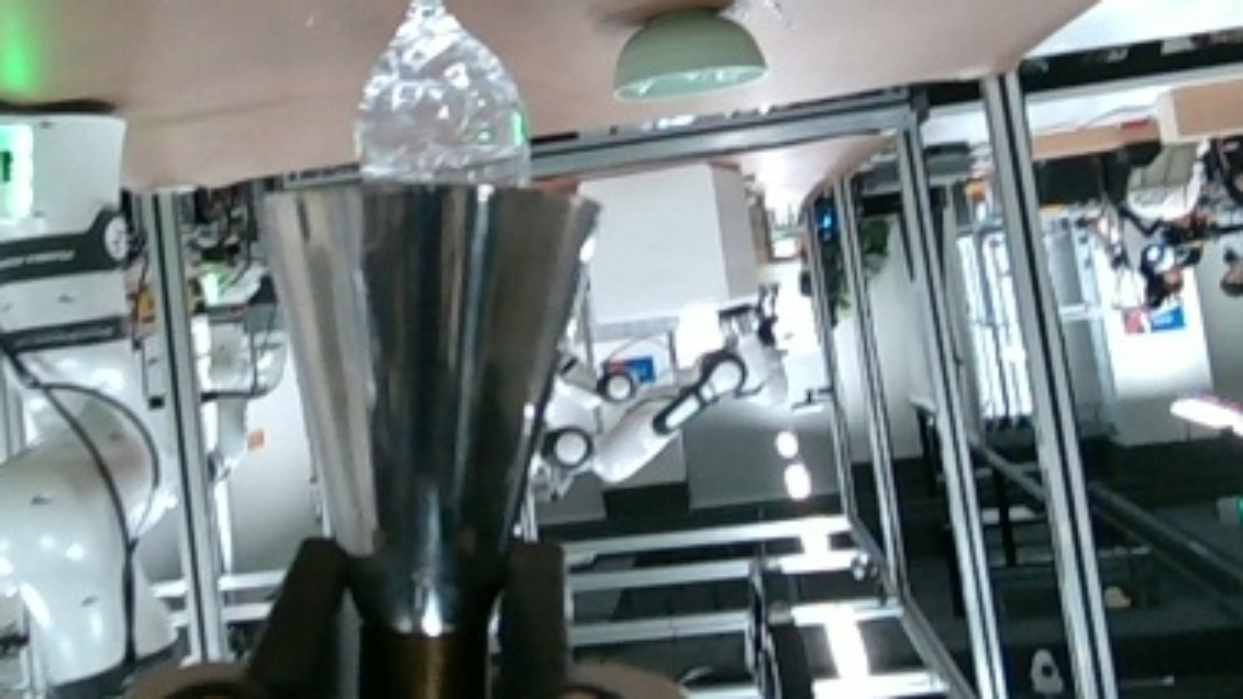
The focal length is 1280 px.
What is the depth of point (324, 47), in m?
1.035
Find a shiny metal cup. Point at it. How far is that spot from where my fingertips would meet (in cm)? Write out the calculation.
Where the fingertips would meet: at (424, 662), depth ≈ 16.4 cm
Shiny metal cup: at (423, 295), depth ≈ 13.2 cm
Forward = object depth - fingertip depth = 13.2 - 16.4 = -3.2 cm
Right of the fingertips ≈ 0.2 cm
Down from the fingertips ≈ -5.0 cm
Total distance = sqrt(forward^2 + right^2 + down^2) = sqrt((-3.2)^2 + 0.2^2 + (-5.0)^2) = 5.9 cm
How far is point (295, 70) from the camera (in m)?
1.113
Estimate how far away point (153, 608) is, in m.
1.076
